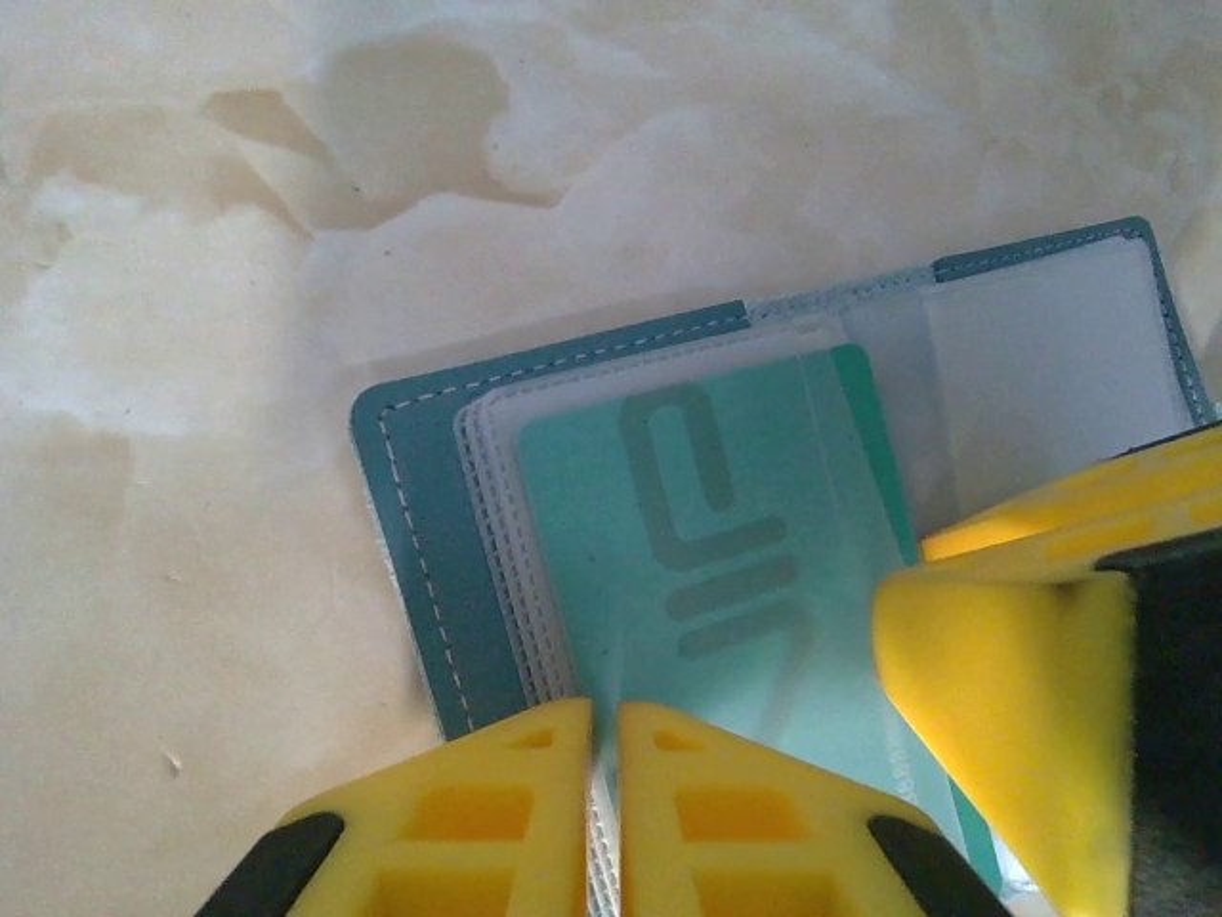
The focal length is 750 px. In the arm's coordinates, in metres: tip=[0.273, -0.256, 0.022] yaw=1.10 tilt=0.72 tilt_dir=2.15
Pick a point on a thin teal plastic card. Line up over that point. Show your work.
Thin teal plastic card: at (726, 554)
Where the gripper would land: (578, 726)
Error right in the image ≈ 0.017 m
Error up in the image ≈ 0.023 m
Image right, in the arm's axes = (cos(yaw), sin(yaw)) = (cos(1.10), sin(1.10)) = (0.454, 0.891)
Image up, in the arm's axes = (-sin(yaw), cos(yaw)) = (-0.891, 0.454)
Move = error right × image right + error up × image up = 0.017 × (0.454, 0.891) + 0.023 × (-0.891, 0.454) = (-0.013, 0.026) m
Goal = tip + move = (0.273, -0.256) + (-0.013, 0.026) = (0.260, -0.230) m
Length of the move = √((-0.013)² + 0.026²) = 0.029 m
Lined up to begin with (within 0.02 m)? 0.029 ≥ 0.02, so no
